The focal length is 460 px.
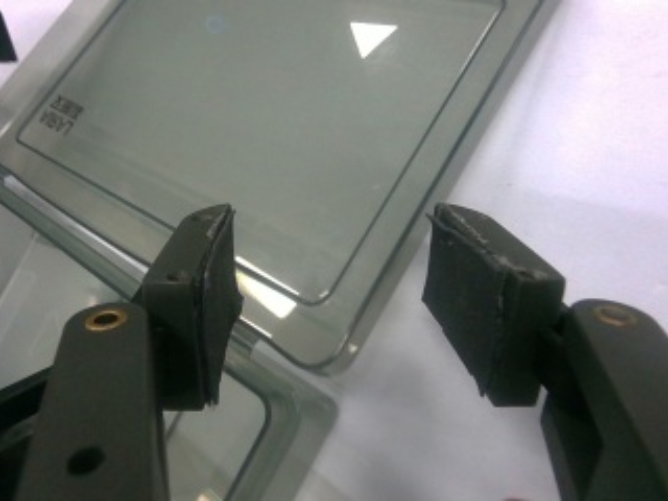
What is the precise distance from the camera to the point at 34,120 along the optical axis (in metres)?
0.211

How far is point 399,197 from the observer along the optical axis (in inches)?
5.34

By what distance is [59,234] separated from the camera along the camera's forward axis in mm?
129

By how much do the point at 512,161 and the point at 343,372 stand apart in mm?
74

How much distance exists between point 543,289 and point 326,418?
2.98 inches

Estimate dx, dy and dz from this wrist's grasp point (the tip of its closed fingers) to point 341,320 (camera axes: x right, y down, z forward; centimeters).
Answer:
(0.2, 1.4, 1.9)

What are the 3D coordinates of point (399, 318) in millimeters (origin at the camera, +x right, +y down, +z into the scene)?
(18, 19, 126)

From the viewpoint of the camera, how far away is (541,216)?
12.0cm

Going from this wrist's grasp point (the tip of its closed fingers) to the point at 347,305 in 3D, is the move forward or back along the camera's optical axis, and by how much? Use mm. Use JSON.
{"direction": "forward", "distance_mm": 19}

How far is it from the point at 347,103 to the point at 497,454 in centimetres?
11.1

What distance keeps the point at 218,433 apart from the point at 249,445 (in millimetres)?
12

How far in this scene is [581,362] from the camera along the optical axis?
0.064m

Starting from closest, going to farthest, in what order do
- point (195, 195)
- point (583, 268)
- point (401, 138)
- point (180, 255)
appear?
point (180, 255) → point (583, 268) → point (401, 138) → point (195, 195)

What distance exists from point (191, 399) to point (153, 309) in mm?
17

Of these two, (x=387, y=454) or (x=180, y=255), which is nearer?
(x=180, y=255)

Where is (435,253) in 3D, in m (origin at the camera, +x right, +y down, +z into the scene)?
(0.020, 0.001, 0.094)

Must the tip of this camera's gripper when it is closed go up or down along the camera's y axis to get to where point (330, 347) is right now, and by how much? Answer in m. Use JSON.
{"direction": "down", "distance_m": 0.021}

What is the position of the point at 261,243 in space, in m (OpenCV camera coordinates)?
(-0.024, -0.002, 0.146)

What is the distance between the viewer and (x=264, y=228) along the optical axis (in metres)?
0.148

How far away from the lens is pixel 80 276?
0.482 feet

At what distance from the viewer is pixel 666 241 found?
0.108 meters

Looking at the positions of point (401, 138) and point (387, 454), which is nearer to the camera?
point (387, 454)

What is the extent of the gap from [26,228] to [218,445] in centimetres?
11.7

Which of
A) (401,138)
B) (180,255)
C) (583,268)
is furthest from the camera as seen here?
(401,138)

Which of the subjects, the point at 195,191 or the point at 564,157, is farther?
the point at 195,191

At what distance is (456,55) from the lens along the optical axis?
0.141 metres

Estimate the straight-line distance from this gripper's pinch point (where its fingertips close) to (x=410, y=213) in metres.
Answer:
0.034
